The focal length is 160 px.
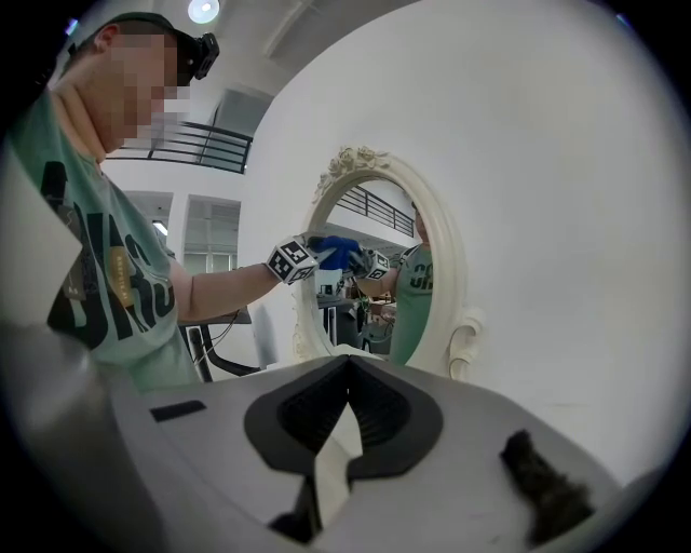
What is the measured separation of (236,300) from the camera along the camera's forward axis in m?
0.34

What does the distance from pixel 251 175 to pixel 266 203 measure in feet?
3.56

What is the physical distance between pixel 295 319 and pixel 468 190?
73.1 centimetres

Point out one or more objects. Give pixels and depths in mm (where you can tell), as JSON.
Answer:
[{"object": "cloth", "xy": [339, 252], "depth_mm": 461}, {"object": "glass", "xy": [380, 291]}]

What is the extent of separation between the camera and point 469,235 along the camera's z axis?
0.25m

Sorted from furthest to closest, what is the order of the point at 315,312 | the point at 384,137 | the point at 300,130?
the point at 300,130 > the point at 315,312 > the point at 384,137

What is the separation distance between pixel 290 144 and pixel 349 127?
56.4cm

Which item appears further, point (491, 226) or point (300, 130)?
point (300, 130)

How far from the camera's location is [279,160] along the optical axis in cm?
90.8

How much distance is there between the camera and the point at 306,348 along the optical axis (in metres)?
0.59

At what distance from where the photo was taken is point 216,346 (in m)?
0.68

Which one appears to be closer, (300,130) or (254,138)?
(300,130)

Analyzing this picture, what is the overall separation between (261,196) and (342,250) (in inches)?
44.61

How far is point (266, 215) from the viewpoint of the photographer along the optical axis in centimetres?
102.9

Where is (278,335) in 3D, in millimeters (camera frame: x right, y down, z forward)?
(-401, 336, 866)

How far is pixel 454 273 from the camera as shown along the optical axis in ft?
0.78

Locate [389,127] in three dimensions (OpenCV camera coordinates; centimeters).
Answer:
(11.0, -39.7, 33.8)

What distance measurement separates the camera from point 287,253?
324mm
